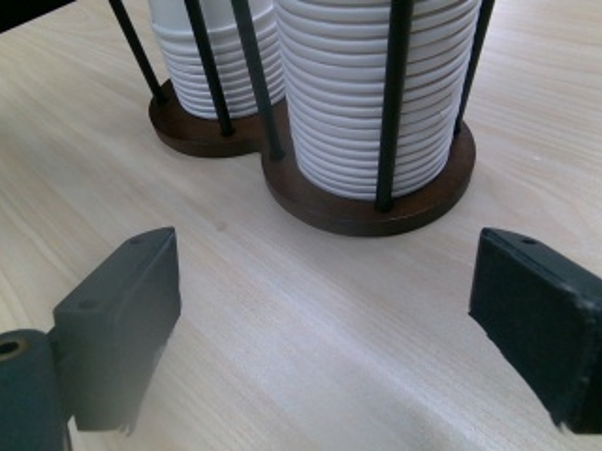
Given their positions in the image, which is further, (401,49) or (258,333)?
(258,333)

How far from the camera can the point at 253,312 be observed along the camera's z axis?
0.545 ft

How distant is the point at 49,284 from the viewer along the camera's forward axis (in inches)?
7.36

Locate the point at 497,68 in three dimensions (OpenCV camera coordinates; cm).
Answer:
(12.3, -9.9, 26.0)

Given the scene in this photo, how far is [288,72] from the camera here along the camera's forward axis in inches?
6.35

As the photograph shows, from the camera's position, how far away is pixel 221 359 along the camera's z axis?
155 mm

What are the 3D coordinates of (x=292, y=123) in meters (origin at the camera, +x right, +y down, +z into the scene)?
(-0.004, -0.045, 0.181)

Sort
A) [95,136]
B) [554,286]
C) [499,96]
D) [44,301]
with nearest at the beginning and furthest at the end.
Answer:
1. [554,286]
2. [44,301]
3. [499,96]
4. [95,136]

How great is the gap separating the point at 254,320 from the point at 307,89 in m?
0.09

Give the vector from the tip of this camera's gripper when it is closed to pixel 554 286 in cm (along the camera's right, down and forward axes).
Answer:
(3.8, 0.2, -4.1)

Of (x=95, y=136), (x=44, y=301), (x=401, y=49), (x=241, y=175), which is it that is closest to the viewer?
(x=401, y=49)

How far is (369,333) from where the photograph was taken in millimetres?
156

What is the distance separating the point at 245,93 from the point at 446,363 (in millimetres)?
168

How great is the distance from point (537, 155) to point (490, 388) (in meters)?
0.13

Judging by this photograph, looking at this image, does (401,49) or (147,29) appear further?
(147,29)

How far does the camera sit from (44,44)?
369mm

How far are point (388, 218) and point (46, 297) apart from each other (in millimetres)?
158

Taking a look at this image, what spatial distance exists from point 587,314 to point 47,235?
0.748 ft

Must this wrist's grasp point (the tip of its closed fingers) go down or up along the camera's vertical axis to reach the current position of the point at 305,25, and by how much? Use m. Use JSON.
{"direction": "up", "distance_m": 0.075}

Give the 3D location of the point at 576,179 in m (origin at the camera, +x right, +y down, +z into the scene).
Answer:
(0.129, -0.022, 0.194)

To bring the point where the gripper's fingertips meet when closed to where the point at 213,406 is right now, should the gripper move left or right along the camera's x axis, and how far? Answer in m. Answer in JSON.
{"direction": "left", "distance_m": 0.037}

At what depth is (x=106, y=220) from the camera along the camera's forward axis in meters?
0.21

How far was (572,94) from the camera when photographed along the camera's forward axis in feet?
0.77

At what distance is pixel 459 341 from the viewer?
0.15m

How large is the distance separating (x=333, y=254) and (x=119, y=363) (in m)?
0.12

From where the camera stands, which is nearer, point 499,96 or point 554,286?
point 554,286

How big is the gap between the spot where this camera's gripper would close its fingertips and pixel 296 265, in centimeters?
6.7
